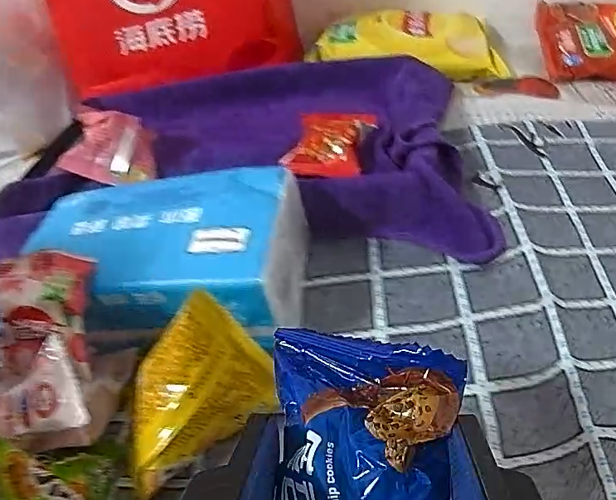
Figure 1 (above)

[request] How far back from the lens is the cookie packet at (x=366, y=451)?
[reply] approximately 106 millimetres
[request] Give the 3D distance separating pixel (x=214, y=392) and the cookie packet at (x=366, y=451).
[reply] approximately 99 millimetres
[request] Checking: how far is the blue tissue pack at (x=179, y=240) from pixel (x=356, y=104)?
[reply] approximately 246 millimetres
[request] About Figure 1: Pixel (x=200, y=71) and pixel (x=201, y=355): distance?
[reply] approximately 357 millimetres
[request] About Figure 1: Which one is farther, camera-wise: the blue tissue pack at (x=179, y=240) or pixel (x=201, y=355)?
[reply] the blue tissue pack at (x=179, y=240)
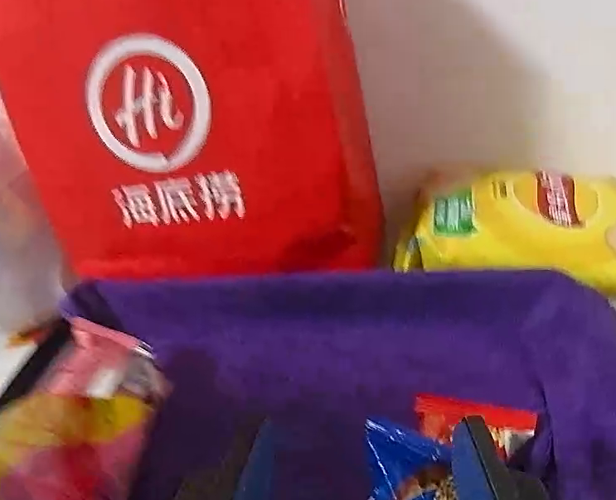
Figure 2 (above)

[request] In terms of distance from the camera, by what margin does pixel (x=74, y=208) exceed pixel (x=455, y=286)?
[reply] approximately 59 millimetres
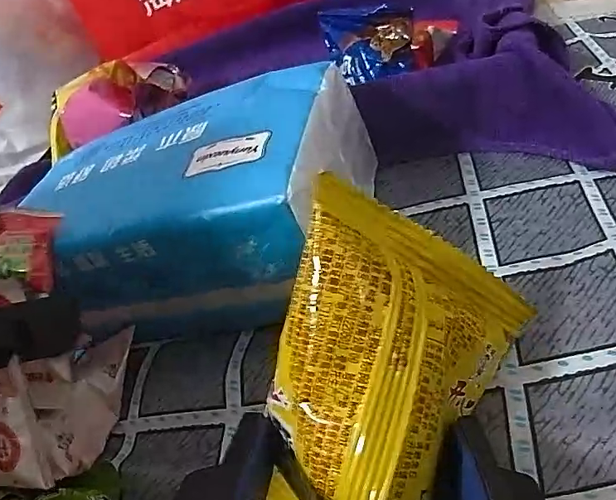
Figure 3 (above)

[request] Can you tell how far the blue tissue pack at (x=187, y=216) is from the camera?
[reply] approximately 140 millimetres
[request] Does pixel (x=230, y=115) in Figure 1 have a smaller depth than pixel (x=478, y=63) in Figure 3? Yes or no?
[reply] no
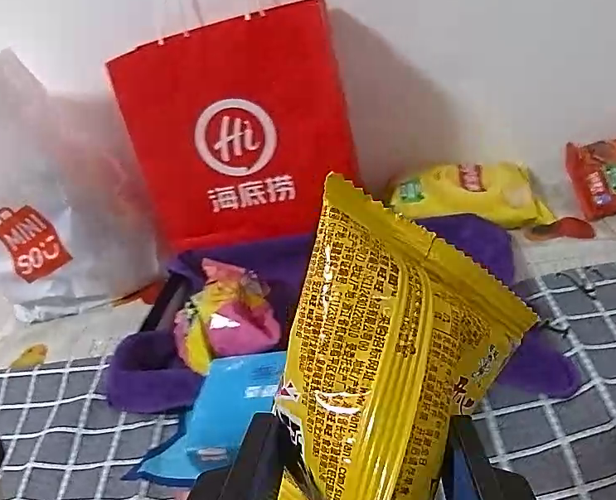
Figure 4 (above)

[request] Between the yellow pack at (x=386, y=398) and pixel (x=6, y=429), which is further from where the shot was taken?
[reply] pixel (x=6, y=429)
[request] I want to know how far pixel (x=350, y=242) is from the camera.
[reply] approximately 105 millimetres
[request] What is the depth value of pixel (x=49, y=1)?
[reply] approximately 526 millimetres
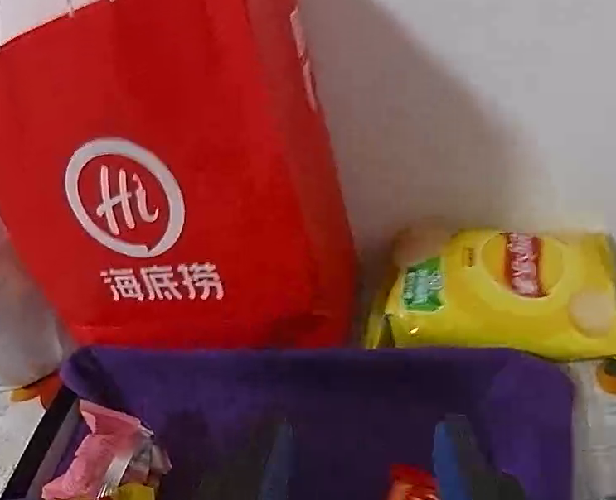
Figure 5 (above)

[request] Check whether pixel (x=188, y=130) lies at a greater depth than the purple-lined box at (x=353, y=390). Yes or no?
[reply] no
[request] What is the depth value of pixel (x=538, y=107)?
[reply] approximately 325 millimetres
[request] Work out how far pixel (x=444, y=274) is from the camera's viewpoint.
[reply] approximately 337 millimetres
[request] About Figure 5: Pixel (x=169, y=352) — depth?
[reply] approximately 351 millimetres
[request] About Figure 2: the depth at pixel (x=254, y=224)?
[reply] approximately 308 millimetres
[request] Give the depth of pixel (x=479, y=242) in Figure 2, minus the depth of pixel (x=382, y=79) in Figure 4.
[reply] -280 millimetres
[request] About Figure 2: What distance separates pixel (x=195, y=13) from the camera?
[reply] approximately 246 millimetres
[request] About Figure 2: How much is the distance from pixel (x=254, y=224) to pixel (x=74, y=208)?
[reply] approximately 139 millimetres
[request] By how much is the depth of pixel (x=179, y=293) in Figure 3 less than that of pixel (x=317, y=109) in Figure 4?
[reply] 324 millimetres
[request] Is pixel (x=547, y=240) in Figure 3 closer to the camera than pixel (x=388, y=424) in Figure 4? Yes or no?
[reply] no
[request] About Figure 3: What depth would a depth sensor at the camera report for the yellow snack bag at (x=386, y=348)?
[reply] approximately 96 millimetres
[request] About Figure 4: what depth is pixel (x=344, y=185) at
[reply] approximately 108 millimetres
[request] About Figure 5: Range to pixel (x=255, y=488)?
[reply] approximately 84 millimetres
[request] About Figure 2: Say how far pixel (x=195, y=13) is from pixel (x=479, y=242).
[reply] approximately 210 millimetres
